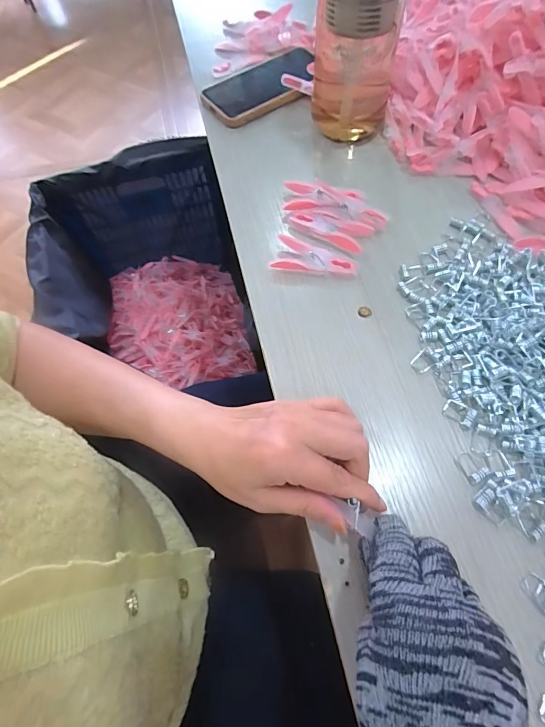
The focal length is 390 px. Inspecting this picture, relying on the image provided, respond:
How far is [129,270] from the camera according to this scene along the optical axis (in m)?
1.172

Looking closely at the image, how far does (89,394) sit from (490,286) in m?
0.344

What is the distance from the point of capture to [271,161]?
45.5cm

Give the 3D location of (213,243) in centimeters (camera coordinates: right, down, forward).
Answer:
(-18.0, -36.5, 120.5)

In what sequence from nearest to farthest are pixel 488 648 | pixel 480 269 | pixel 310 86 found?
pixel 488 648 < pixel 480 269 < pixel 310 86

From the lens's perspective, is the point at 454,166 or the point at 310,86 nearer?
the point at 454,166

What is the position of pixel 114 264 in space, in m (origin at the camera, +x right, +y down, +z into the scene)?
(-0.465, -0.292, 1.170)

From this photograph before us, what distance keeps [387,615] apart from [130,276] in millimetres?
1106

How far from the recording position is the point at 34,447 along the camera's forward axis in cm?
22.3

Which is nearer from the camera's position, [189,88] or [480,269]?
[480,269]

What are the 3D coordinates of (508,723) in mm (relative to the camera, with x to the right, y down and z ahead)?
(102, 155, 165)

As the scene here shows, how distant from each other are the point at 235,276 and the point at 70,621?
1159 mm

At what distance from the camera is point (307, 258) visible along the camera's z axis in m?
0.365

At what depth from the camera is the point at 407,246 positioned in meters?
0.370

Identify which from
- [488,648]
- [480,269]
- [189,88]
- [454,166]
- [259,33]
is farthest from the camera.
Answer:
[189,88]

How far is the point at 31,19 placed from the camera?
1920mm

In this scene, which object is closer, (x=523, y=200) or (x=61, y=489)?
(x=61, y=489)

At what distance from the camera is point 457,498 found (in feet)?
0.893

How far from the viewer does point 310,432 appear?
25.0 cm

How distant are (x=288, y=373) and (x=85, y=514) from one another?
174mm

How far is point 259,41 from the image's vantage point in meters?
0.522

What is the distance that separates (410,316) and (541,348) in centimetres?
10.1

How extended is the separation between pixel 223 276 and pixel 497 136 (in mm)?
883
